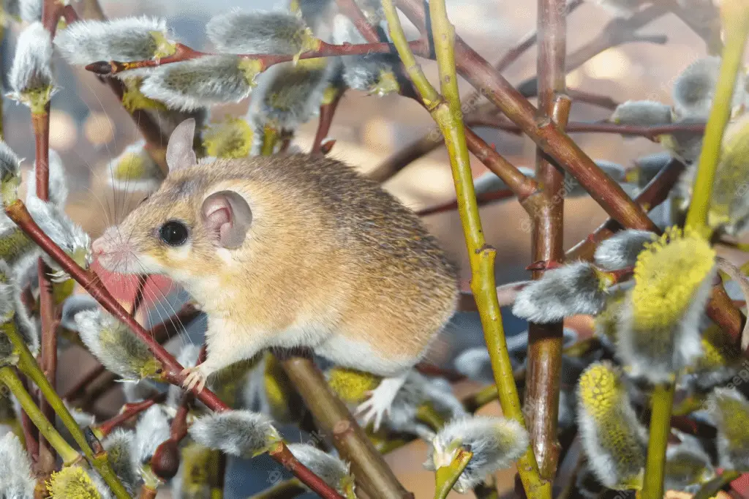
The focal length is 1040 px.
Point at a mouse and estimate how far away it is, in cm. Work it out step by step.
Location: (290, 262)
Edge pixels: (134, 208), (448, 319)
Span in the image = sqrt((448 - 134)**2 + (319 - 208)**2) = 333 px
Physical span ~ 9.0 cm
Depth = focal length * physical span / span in the image = 1040 * 9.0 / 333 = 28.1 cm
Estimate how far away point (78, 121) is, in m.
0.312
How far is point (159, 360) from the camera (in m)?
0.239
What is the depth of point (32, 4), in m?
0.273
